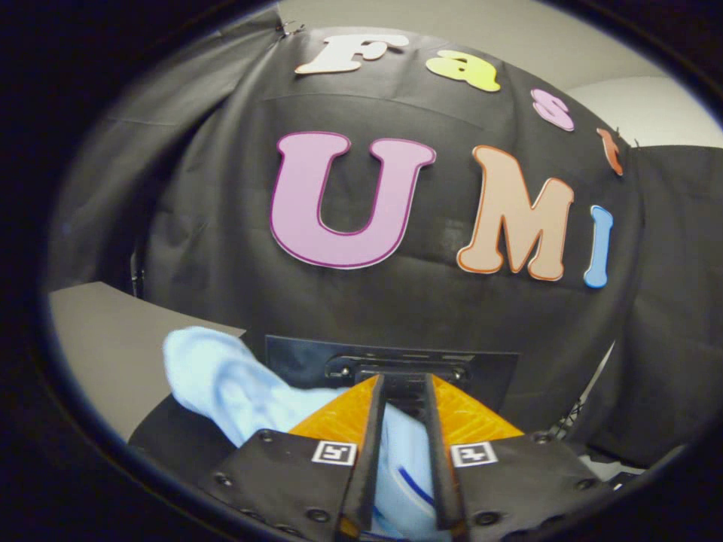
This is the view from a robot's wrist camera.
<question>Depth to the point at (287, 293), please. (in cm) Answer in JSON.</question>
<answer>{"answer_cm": 48.3}</answer>
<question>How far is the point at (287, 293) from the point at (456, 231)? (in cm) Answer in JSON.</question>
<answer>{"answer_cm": 35.9}</answer>
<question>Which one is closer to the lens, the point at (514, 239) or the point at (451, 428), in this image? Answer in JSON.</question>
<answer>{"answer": "point at (451, 428)"}</answer>
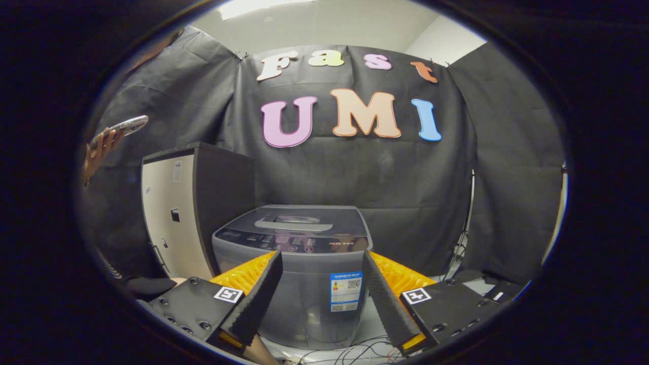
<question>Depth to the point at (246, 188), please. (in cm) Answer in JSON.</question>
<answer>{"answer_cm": 54.6}</answer>
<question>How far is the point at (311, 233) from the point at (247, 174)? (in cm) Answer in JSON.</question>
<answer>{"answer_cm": 35.5}</answer>
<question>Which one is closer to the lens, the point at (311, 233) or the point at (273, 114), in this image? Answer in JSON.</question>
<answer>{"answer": "point at (311, 233)"}</answer>
